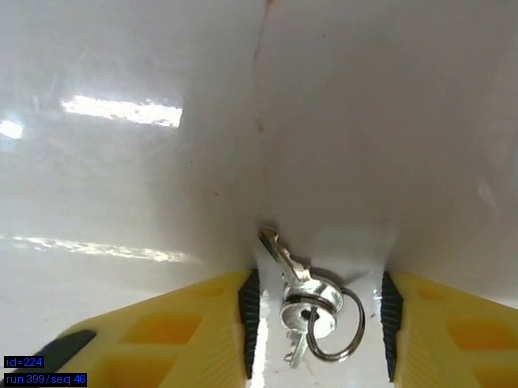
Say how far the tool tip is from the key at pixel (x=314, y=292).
0.2 centimetres
